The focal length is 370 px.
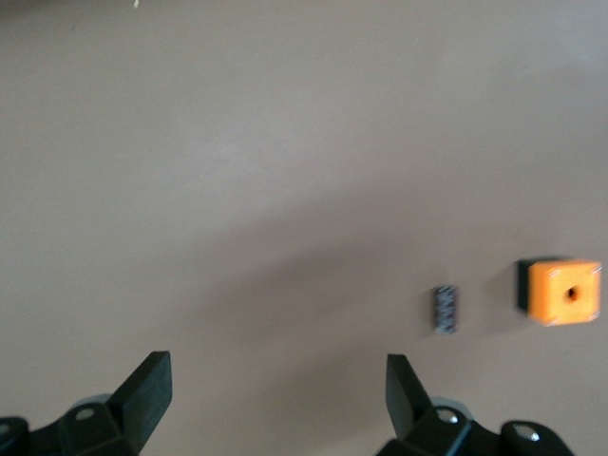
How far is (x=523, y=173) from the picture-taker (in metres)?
0.53

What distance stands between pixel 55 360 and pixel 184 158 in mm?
314

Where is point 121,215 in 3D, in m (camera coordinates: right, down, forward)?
(-0.236, -0.018, 0.466)

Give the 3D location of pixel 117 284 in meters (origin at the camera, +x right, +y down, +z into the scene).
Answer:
(-0.246, 0.072, 0.475)

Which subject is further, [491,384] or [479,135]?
[491,384]

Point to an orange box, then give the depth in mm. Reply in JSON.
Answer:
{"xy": [561, 290], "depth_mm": 491}

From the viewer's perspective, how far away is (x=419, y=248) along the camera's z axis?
523 millimetres

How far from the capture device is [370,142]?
0.50 meters

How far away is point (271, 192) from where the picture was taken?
487 mm

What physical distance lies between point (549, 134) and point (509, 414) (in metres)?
0.43

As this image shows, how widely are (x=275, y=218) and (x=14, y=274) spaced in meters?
0.33

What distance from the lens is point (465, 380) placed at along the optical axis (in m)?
0.56

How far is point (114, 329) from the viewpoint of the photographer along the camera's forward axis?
48.1 cm

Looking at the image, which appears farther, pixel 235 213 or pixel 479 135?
pixel 479 135

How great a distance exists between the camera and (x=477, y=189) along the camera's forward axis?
524mm

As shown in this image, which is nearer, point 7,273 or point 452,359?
point 7,273

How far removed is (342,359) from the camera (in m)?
0.53

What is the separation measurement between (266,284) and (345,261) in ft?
0.37
